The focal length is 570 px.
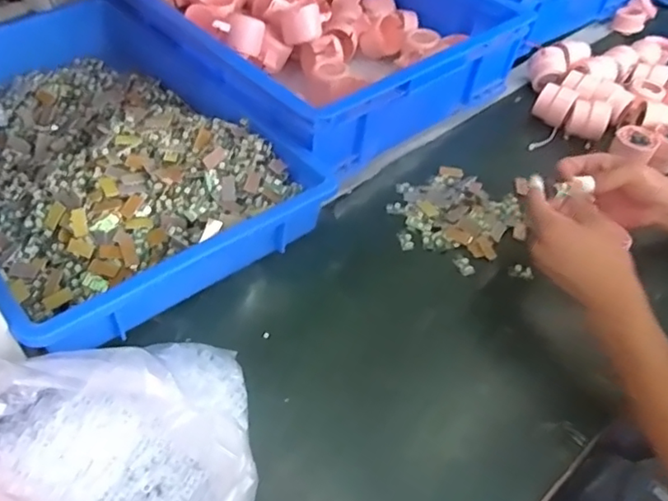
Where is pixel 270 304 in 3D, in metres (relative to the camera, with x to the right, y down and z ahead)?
(-0.073, 0.062, 0.637)

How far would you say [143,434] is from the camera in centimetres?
49.3

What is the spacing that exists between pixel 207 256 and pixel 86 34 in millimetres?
570

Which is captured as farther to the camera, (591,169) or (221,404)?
(591,169)

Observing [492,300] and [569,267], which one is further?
[492,300]

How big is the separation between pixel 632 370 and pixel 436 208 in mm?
298

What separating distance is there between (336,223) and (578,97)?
0.42 m

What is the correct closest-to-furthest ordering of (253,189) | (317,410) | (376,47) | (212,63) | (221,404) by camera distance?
(221,404)
(317,410)
(253,189)
(212,63)
(376,47)

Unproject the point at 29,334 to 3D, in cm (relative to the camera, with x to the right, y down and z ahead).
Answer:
(-27.1, 7.4, 47.8)

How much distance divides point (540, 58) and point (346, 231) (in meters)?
0.48

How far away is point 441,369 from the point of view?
0.61 metres

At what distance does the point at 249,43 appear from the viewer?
2.754ft

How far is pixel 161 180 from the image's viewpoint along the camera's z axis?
65.2cm

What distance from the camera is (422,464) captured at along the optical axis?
52.8cm

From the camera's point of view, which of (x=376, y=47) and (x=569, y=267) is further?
(x=376, y=47)

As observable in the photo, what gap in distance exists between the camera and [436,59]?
0.75 m

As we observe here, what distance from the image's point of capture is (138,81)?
0.85m

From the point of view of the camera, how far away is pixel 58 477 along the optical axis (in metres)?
0.45

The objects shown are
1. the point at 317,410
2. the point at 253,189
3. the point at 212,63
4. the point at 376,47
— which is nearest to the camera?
the point at 317,410

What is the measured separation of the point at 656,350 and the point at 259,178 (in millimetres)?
444

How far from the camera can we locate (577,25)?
113.2cm

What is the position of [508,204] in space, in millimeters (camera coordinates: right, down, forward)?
(223, -56, 774)

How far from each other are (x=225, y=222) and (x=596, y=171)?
423 mm
